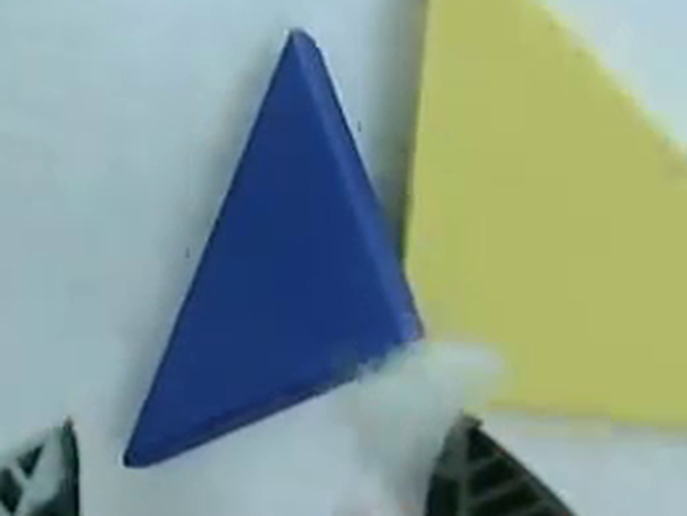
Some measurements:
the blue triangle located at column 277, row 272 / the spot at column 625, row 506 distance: 2.2 inches
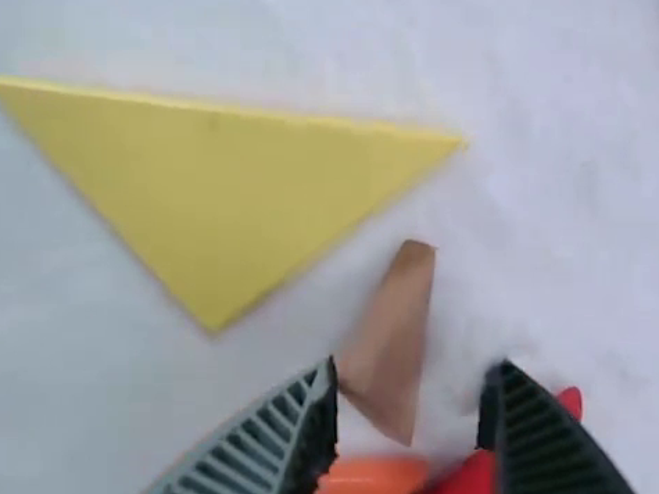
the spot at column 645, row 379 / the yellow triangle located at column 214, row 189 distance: 4.0 inches
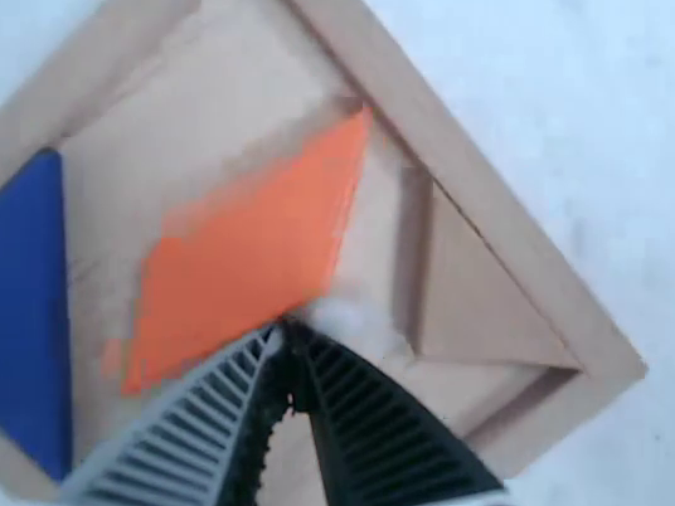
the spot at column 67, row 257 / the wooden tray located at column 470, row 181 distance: 3.3 inches
